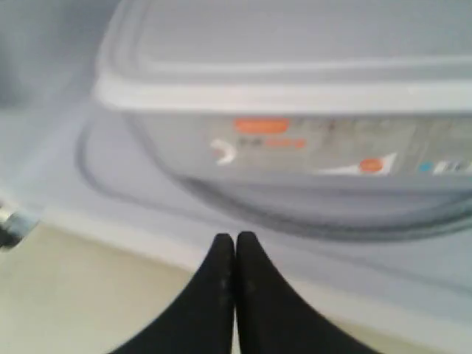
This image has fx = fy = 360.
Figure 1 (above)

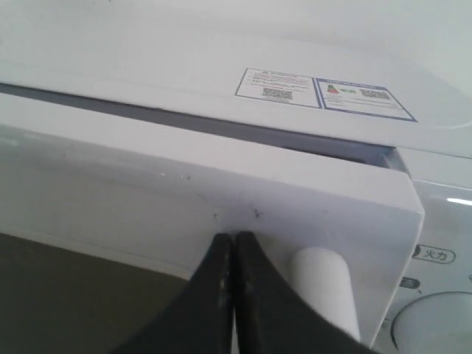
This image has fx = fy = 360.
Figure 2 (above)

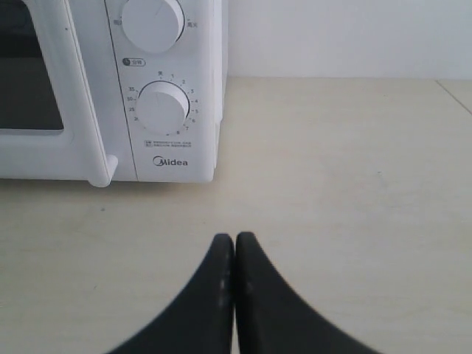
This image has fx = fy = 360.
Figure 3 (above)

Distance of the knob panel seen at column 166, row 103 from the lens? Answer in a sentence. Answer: The distance from the camera to the knob panel seen at column 166, row 103 is 310 mm.
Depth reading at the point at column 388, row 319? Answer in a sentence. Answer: The estimated depth of the point at column 388, row 319 from the camera is 274 mm.
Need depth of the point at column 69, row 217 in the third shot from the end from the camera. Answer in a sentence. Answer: Relative to the camera, the point at column 69, row 217 in the third shot from the end sits at a depth of 181 mm.
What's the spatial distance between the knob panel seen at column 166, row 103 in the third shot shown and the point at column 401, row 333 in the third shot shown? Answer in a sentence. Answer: The distance from the knob panel seen at column 166, row 103 in the third shot shown to the point at column 401, row 333 in the third shot shown is 253 mm.
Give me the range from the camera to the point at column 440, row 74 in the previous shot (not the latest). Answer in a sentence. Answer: The z-distance from the camera to the point at column 440, row 74 in the previous shot (not the latest) is 407 mm.
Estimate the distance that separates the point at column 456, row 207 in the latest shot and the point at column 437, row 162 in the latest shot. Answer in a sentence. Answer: The distance of the point at column 456, row 207 in the latest shot from the point at column 437, row 162 in the latest shot is about 82 mm.
